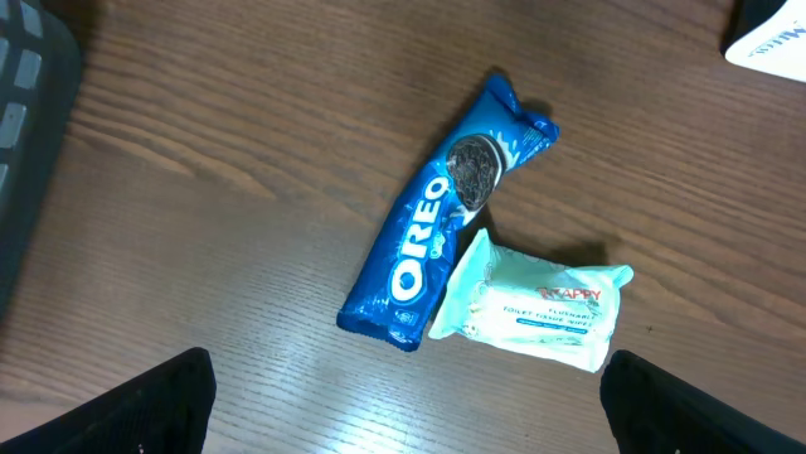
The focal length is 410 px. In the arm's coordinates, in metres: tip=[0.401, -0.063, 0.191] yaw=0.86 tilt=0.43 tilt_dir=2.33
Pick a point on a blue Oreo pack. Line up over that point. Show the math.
Blue Oreo pack: at (501, 134)
Where the gripper would land: (393, 271)
Error right in the image ≈ 0.068 m
Error up in the image ≈ 0.089 m
Image right, in the arm's axes = (cos(yaw), sin(yaw)) = (cos(0.86), sin(0.86)) = (0.652, 0.758)
Image up, in the arm's axes = (-sin(yaw), cos(yaw)) = (-0.758, 0.652)
Move = error right × image right + error up × image up = 0.068 × (0.652, 0.758) + 0.089 × (-0.758, 0.652) = (-0.023, 0.110) m
Goal = tip + move = (0.401, -0.063) + (-0.023, 0.110) = (0.378, 0.047) m
Distance to move = √((-0.023)² + 0.110²) = 0.112 m
Already lined up (within 0.02 m)? 0.112 ≥ 0.02, so no
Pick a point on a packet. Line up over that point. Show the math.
Packet: at (533, 307)
Where the gripper would land: (393, 271)
Error right in the image ≈ 0.089 m
Error up in the image ≈ -0.021 m
Image right, in the arm's axes = (cos(yaw), sin(yaw)) = (cos(0.86), sin(0.86)) = (0.652, 0.758)
Image up, in the arm's axes = (-sin(yaw), cos(yaw)) = (-0.758, 0.652)
Move = error right × image right + error up × image up = 0.089 × (0.652, 0.758) + (-0.021) × (-0.758, 0.652) = (0.074, 0.054) m
Goal = tip + move = (0.401, -0.063) + (0.074, 0.054) = (0.475, -0.009) m
Distance to move = √(0.074² + 0.054²) = 0.092 m
Already lined up (within 0.02 m)? 0.092 ≥ 0.02, so no
